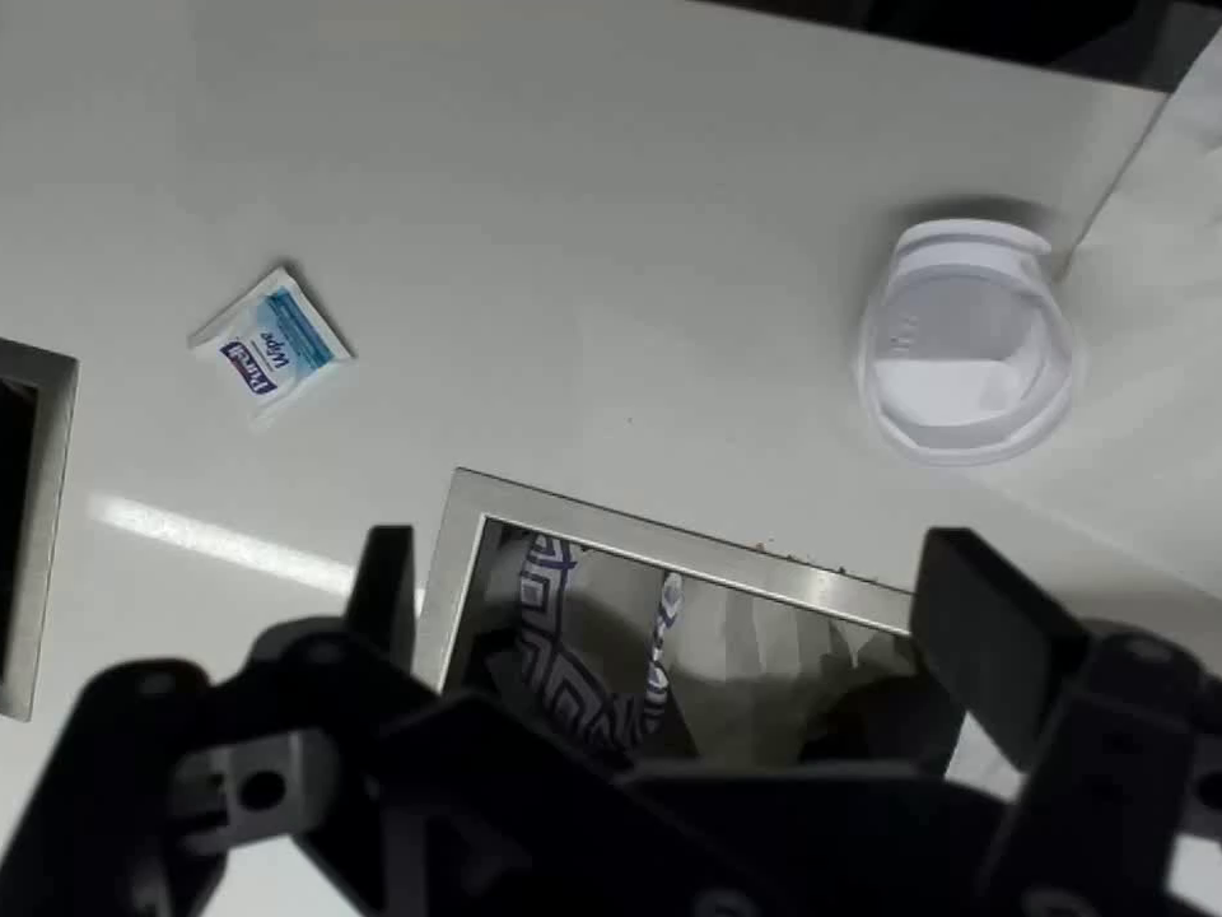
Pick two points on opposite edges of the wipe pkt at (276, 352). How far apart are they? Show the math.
True size ≈ 4.7 cm
Edge pixels: (234, 301), (302, 384)
Size in the image = sqrt((302 - 234)^2 + (384 - 301)^2) = 107 px
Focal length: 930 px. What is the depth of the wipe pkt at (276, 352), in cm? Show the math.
Distance = focal length * true size / size in the image = 930 * 4.7 / 107 = 40.9 cm
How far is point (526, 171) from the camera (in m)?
0.382
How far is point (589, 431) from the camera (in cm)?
39.4
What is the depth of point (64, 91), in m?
0.415
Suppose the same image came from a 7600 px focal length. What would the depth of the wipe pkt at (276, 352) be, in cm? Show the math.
Distance = focal length * true size / size in the image = 7600 * 4.7 / 107 = 333.8 cm
